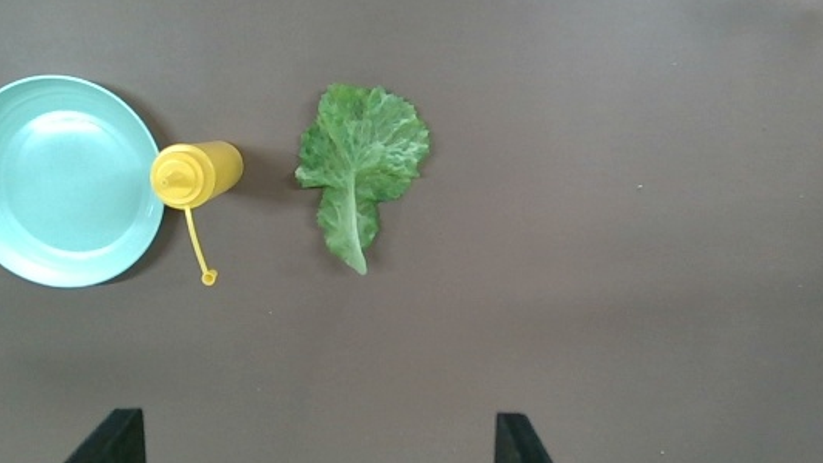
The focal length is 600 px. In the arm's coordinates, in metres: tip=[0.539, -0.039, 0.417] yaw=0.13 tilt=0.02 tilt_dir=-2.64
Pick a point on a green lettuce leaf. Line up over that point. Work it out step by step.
Green lettuce leaf: pixel (366, 144)
Where the gripper would land: (357, 221)
Offset right in the picture: about 0.009 m
Offset up in the picture: about 0.071 m
Picture right, in the arm's axes = (cos(yaw), sin(yaw)) = (cos(0.13), sin(0.13)) = (0.992, 0.130)
Picture up, in the arm's axes = (-sin(yaw), cos(yaw)) = (-0.130, 0.992)
Move = offset right * picture right + offset up * picture up = 0.009 * (0.992, 0.130) + 0.071 * (-0.130, 0.992) = (0.000, 0.072) m
New position = tip + move = (0.539, -0.039) + (0.000, 0.072) = (0.539, 0.033) m
Length of the move = sqrt(0.000^2 + 0.072^2) = 0.072 m
Lined up to begin with (within 0.02 m)? 0.072 >= 0.02, so no
